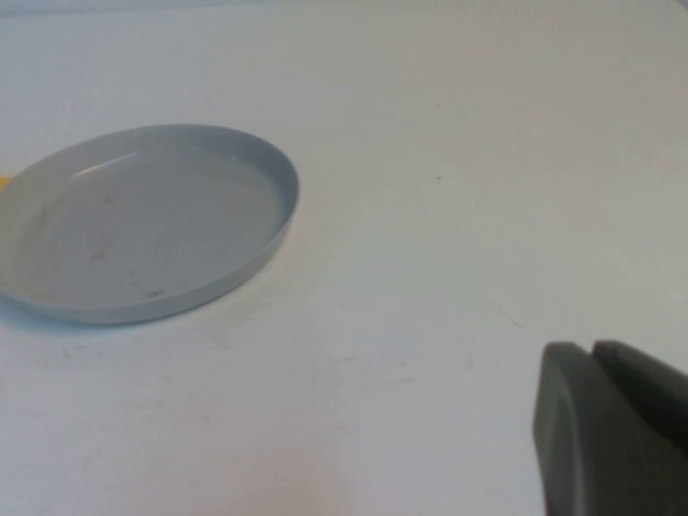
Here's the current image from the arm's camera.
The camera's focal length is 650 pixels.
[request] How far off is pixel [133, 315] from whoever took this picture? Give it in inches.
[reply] approx. 12.7 in
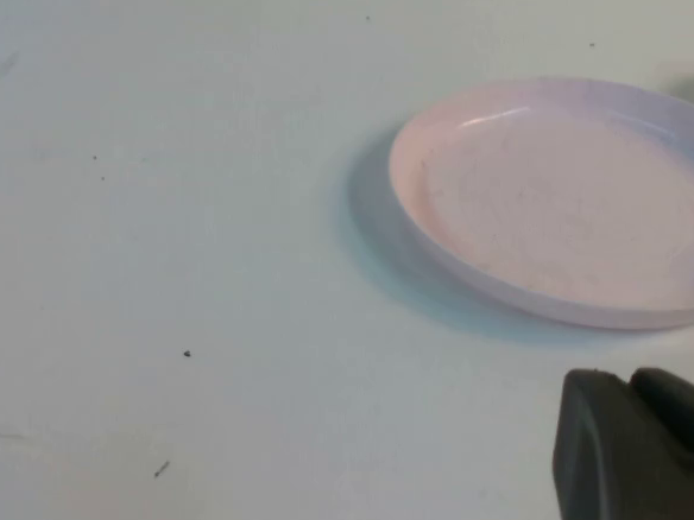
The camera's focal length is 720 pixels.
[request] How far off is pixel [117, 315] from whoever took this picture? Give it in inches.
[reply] approx. 11.7 in
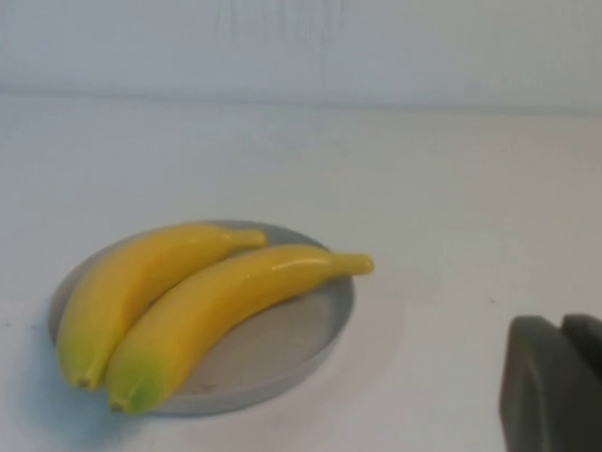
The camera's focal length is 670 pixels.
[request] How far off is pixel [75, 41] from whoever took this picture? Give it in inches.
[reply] approx. 30.8 in
